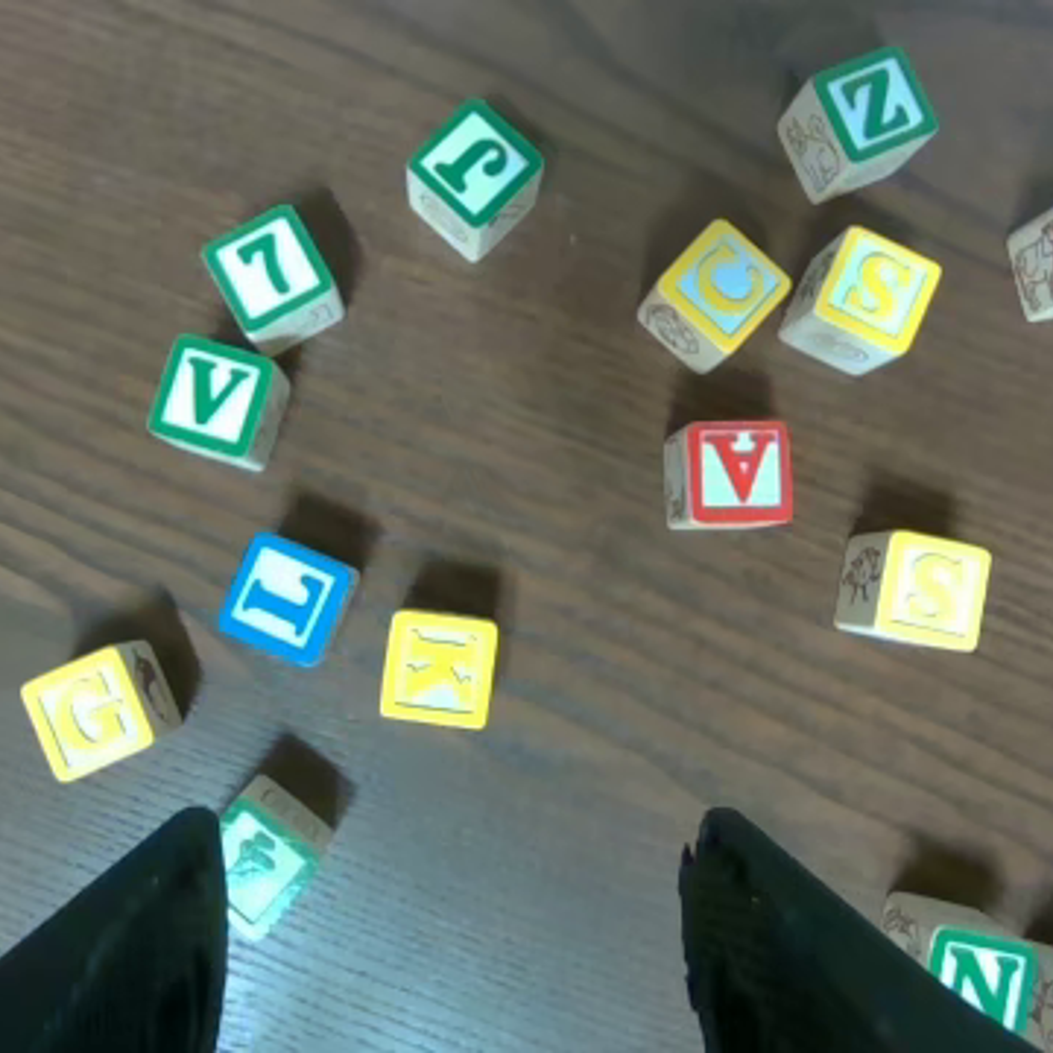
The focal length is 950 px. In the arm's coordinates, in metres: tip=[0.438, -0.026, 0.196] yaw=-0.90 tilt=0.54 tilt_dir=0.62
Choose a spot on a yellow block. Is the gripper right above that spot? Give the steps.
Yellow block: at (446, 644)
Where the gripper would land: (426, 703)
Offset right in the image ~ 0.005 m
Offset up in the image ~ 0.015 m
Image right, in the arm's axes = (cos(yaw), sin(yaw)) = (cos(-0.90), sin(-0.90)) = (0.622, -0.783)
Image up, in the arm's axes = (-sin(yaw), cos(yaw)) = (0.783, 0.622)
Move = offset right * image right + offset up * image up = 0.005 * (0.622, -0.783) + 0.015 * (0.783, 0.622) = (0.015, 0.005) m
New position = tip + move = (0.438, -0.026) + (0.015, 0.005) = (0.453, -0.021) m
Distance to move = sqrt(0.015**2 + 0.005**2) = 0.016 m
Lined up (within 0.02 m)? 0.016 < 0.02, so yes
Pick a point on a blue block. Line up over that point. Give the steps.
Blue block: at (288, 598)
Where the gripper would land: (426, 703)
Offset right in the image ~ -0.039 m
Offset up in the image ~ 0.028 m
Image right, in the arm's axes = (cos(yaw), sin(yaw)) = (cos(-0.90), sin(-0.90)) = (0.622, -0.783)
Image up, in the arm's axes = (-sin(yaw), cos(yaw)) = (0.783, 0.622)
Move = offset right * image right + offset up * image up = -0.039 * (0.622, -0.783) + 0.028 * (0.783, 0.622) = (-0.002, 0.048) m
New position = tip + move = (0.438, -0.026) + (-0.002, 0.048) = (0.436, 0.022) m
Distance to move = sqrt((-0.002)**2 + 0.048**2) = 0.048 m
Already lined up (within 0.02 m)? 0.048 >= 0.02, so no
